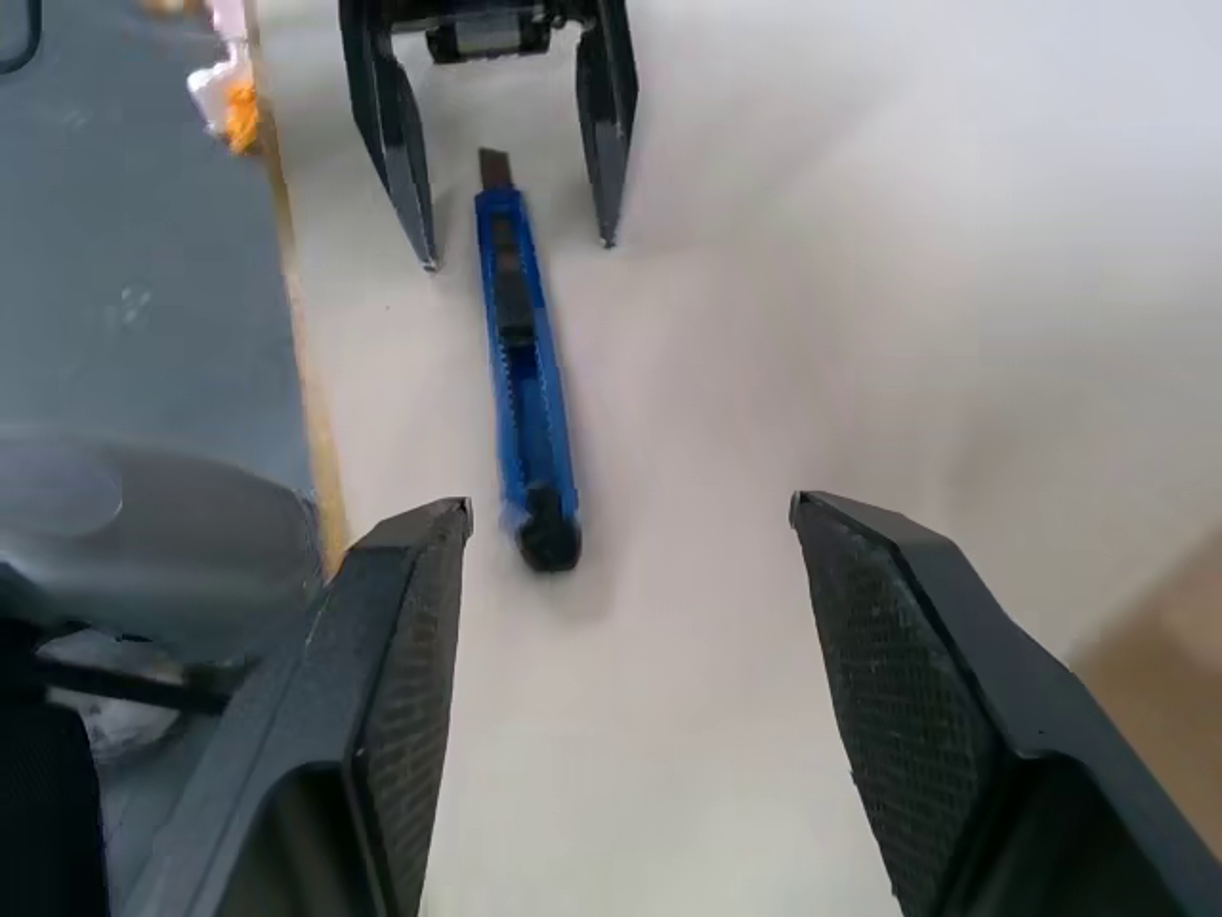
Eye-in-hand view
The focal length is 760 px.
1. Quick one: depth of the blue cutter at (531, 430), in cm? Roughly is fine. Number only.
17
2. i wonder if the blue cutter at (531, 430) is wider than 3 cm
no
